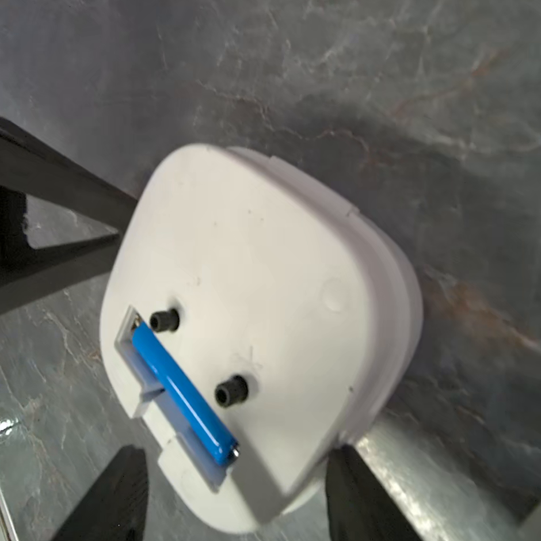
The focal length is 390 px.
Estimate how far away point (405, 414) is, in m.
0.113
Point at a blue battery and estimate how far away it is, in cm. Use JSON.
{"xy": [212, 433], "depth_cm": 10.6}
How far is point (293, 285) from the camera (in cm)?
9.4
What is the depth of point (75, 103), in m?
0.226
